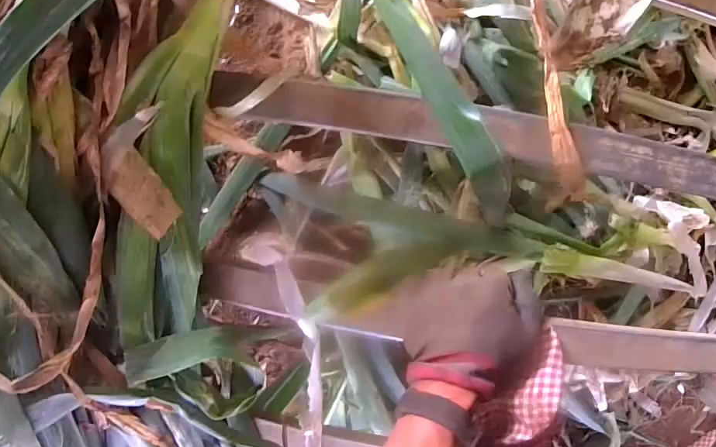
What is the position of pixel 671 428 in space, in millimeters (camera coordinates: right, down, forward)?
(531, 378, 648)

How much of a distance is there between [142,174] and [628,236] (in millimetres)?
556

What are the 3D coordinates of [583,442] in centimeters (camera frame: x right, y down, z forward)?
(35.7, 37.5, 66.6)

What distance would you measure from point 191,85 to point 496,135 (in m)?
0.244

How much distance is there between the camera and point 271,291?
419 millimetres

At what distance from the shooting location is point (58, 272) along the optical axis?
273 mm

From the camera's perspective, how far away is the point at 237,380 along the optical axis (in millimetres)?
364

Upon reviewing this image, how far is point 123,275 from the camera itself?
30.1cm

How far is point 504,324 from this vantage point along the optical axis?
0.354 metres

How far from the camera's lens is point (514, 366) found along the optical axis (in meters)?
0.368

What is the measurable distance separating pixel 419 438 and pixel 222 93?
1.055 ft

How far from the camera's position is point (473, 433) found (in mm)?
333

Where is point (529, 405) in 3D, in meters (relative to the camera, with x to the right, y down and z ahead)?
(0.137, 0.154, 0.357)

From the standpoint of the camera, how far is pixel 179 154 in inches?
12.57

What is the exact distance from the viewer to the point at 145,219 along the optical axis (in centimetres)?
30.3
